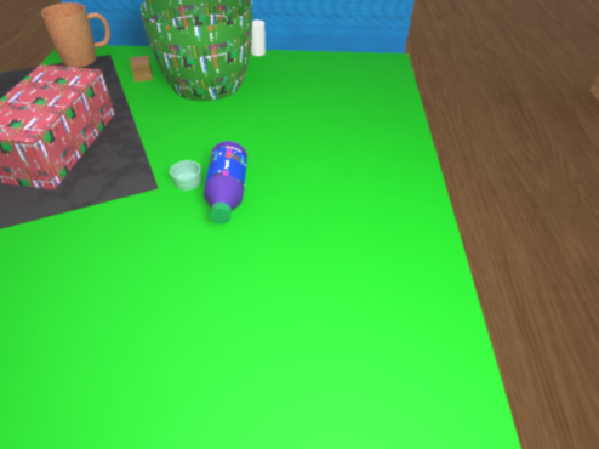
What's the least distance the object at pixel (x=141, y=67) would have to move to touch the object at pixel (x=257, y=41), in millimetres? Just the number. 233
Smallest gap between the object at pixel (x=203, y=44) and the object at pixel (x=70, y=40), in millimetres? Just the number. 167
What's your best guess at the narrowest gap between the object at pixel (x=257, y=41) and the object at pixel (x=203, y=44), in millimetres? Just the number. 66
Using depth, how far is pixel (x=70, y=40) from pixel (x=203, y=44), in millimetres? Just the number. 358
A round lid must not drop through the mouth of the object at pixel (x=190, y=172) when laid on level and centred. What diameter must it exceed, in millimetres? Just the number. 45
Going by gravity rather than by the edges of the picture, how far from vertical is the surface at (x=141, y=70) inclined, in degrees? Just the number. 1
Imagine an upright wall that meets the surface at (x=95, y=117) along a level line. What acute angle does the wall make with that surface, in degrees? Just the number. 0
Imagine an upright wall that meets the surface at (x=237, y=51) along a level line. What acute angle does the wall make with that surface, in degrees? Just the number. 7
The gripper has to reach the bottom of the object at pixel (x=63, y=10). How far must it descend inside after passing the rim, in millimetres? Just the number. 105
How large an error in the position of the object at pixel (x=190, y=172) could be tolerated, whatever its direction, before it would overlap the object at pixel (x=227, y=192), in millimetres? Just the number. 16
